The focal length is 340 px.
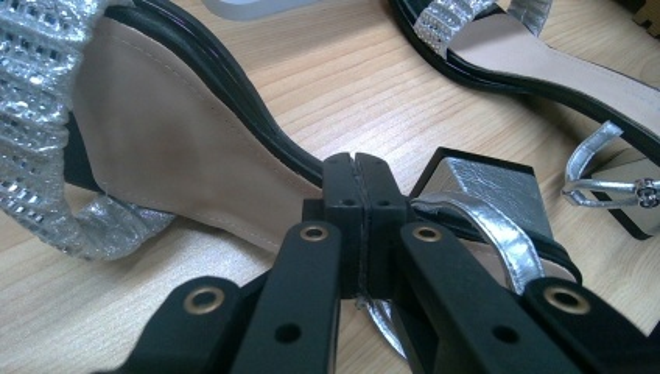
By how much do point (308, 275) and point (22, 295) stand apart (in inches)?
5.37

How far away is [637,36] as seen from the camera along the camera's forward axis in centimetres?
31.6

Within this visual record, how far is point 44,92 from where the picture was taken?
0.072 meters

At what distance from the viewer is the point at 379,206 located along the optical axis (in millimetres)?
84

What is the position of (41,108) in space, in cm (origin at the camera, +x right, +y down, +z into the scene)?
(-6.2, -1.7, 7.2)

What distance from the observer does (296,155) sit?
0.336 ft

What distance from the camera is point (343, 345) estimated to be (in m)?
0.144

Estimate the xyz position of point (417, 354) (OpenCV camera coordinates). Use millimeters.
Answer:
(18, 34, 69)

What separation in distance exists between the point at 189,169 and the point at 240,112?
0.046 m

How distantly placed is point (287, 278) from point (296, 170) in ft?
0.148

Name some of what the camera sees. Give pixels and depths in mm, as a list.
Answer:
- thin silver ankle strap [503, 237]: 82 mm

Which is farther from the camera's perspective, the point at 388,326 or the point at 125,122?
the point at 388,326

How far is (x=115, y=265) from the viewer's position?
0.466 ft

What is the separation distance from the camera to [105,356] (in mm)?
127

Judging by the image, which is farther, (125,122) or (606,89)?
(606,89)

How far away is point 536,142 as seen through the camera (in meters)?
0.224

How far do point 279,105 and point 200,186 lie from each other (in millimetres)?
82

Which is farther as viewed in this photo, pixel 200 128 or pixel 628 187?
pixel 628 187
